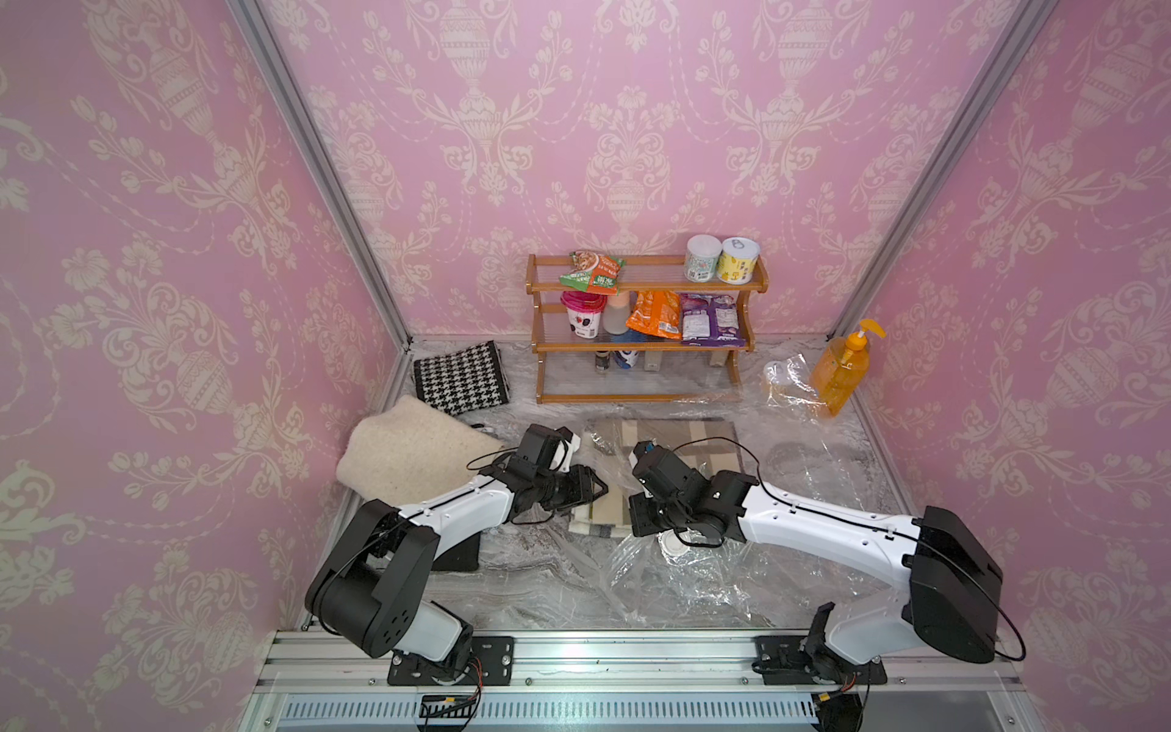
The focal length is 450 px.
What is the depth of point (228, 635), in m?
0.685
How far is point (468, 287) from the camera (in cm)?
113.7
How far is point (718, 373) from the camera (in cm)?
116.1
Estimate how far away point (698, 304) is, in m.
1.048
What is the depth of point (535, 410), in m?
1.081
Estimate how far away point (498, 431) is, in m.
1.043
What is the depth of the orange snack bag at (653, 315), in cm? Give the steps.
Edge pixels: (627, 315), (679, 315)
Physical size: about 12.3 cm
Size in the image = 679 - 627 = 52 px
Distance = focal length * physical size / size in the image = 450 * 12.3 / 52 = 106.4 cm
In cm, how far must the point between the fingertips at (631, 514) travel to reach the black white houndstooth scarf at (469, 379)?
51.5
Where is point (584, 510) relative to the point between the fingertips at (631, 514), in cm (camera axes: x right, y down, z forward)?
-8.7, 1.0, 6.3
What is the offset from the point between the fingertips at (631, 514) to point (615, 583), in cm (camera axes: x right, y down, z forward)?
-3.4, 7.9, -10.2
